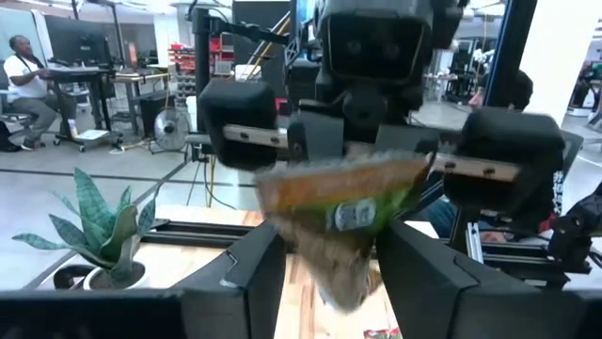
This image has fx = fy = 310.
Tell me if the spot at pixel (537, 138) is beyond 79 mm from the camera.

Yep.

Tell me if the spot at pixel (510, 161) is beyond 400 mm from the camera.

Nope.

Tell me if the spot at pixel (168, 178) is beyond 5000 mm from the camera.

Nope.

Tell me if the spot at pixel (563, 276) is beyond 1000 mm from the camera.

Nope.

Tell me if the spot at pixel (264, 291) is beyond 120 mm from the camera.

Nope.

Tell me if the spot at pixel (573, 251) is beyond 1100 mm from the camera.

Nope.

